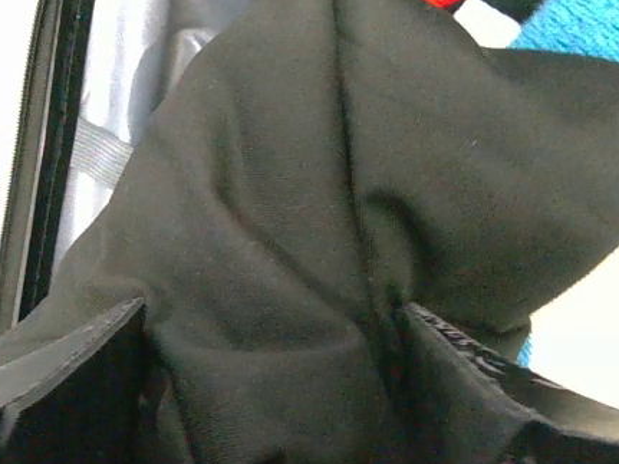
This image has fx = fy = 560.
is pixel [69, 209] further away than 100 mm from cam -> yes
Check whether the distance from the camera to pixel [588, 359] is below 300 mm. -> yes
Compute the depth of pixel [283, 288] in camera coordinates. Use mm. Use a full sentence. -> The range from the camera to pixel [283, 288] is 118 mm.
Depth comparison between pixel [536, 460] and pixel [72, 115]: which is farther? Use a full sentence. -> Comparing pixel [536, 460] with pixel [72, 115], the object at greater depth is pixel [72, 115].
How far off is pixel [397, 56] from whoever took this picture? Use mm. Use a full sentence. -> The distance between the lens and pixel [397, 56] is 131 mm.
Determine whether pixel [237, 355] is located at a distance greater than 60 mm from the camera. -> yes
Pixel [283, 288] to pixel [72, 115], how far? Use mm. Use a full sentence. -> The distance of pixel [283, 288] from pixel [72, 115] is about 171 mm.
